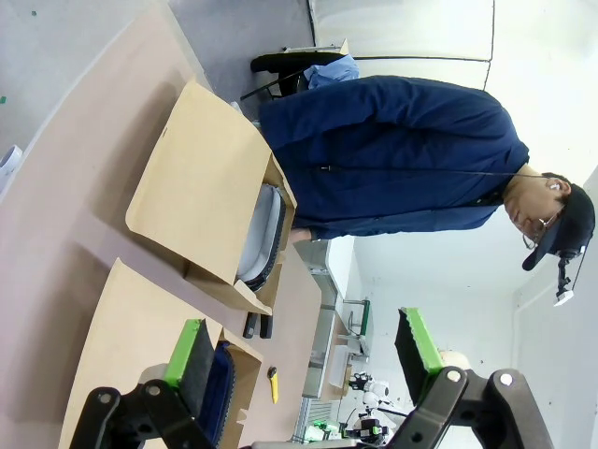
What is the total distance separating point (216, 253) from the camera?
438mm

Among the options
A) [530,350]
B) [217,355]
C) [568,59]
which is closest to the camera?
[217,355]

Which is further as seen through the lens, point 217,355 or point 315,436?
point 315,436

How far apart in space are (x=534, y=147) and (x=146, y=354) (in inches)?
164.68

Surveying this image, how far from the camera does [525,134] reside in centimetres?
311.5

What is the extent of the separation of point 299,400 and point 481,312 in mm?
3349

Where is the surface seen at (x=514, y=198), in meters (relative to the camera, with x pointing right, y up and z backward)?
(0.508, 0.072, -0.686)

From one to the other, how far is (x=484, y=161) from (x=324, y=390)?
1909 mm

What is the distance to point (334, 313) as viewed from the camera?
2.235 m

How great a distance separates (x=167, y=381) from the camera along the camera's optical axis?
92 millimetres

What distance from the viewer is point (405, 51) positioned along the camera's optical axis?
310.5cm

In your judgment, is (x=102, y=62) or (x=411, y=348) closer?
(x=411, y=348)

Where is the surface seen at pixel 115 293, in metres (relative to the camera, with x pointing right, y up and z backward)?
(-0.180, -0.062, -0.295)

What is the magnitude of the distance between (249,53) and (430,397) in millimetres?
2364

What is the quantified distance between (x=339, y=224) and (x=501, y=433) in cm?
76.0

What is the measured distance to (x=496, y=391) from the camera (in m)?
0.086

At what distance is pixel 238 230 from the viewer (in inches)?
18.93

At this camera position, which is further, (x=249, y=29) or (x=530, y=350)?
(x=530, y=350)

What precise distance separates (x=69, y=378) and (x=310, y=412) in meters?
2.135

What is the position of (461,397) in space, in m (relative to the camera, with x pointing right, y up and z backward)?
(0.051, -0.053, -0.089)

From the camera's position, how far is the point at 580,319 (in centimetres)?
247.7

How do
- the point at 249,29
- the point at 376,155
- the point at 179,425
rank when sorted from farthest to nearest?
the point at 249,29 → the point at 376,155 → the point at 179,425

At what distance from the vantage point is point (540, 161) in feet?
10.649
